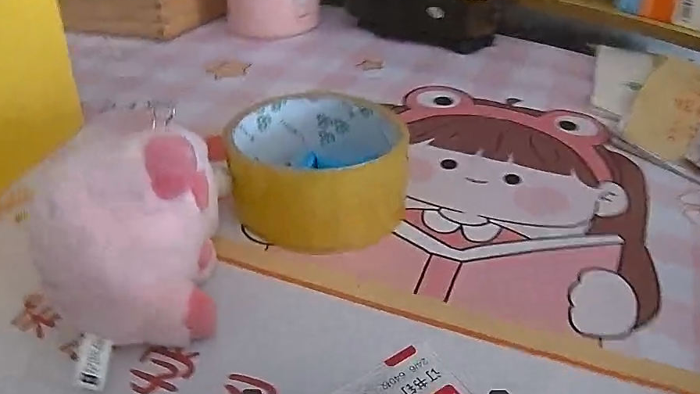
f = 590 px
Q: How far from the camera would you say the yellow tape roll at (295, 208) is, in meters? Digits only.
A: 0.251
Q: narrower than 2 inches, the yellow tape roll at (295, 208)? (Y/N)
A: N
